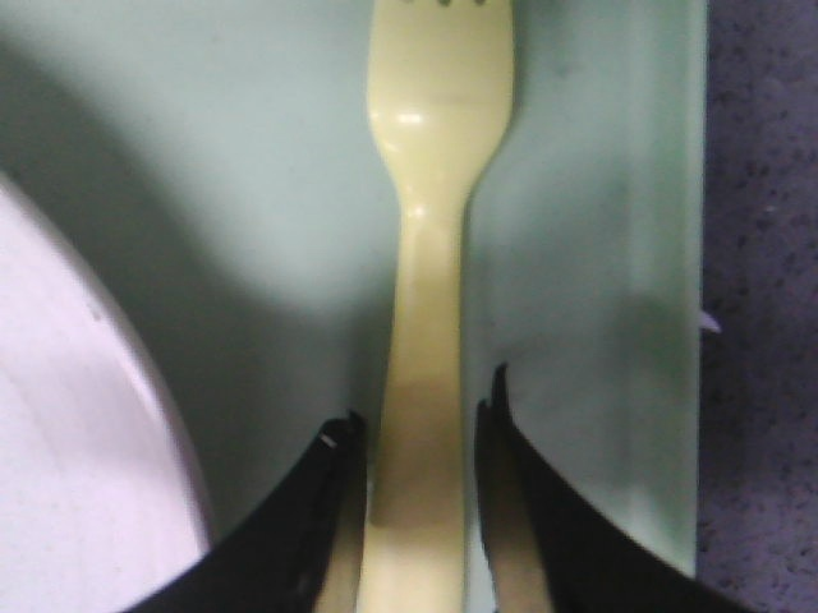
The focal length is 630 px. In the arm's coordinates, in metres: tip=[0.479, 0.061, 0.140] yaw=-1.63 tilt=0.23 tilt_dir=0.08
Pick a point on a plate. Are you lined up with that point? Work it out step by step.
Plate: pixel (104, 510)
Spot straight below the gripper: (421, 452)
Gap right in the picture ≈ -0.064 m
Gap up in the picture ≈ -0.012 m
Picture right, in the arm's axes = (cos(yaw), sin(yaw)) = (cos(-1.63), sin(-1.63)) = (-0.059, -0.998)
Picture up, in the arm's axes = (-sin(yaw), cos(yaw)) = (0.998, -0.059)
Move = gap right × picture right + gap up × picture up = -0.064 × (-0.059, -0.998) + (-0.012) × (0.998, -0.059) = (-0.008, 0.065) m
Goal = tip + move = (0.479, 0.061) + (-0.008, 0.065) = (0.471, 0.126) m
Distance to move = √((-0.008)² + 0.065²) = 0.065 m
Lined up (within 0.02 m)? 0.065 ≥ 0.02, so no
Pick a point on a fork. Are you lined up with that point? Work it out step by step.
Fork: pixel (441, 54)
Spot straight below the gripper: (421, 452)
Gap right in the picture ≈ 0.005 m
Gap up in the picture ≈ 0.074 m
Picture right, in the arm's axes = (cos(yaw), sin(yaw)) = (cos(-1.63), sin(-1.63)) = (-0.059, -0.998)
Picture up, in the arm's axes = (-sin(yaw), cos(yaw)) = (0.998, -0.059)
Move = gap right × picture right + gap up × picture up = 0.005 × (-0.059, -0.998) + 0.074 × (0.998, -0.059) = (0.074, -0.009) m
Goal = tip + move = (0.479, 0.061) + (0.074, -0.009) = (0.553, 0.052) m
Distance to move = √(0.074² + (-0.009)²) = 0.075 m
Lined up (within 0.02 m)? 0.075 ≥ 0.02, so no
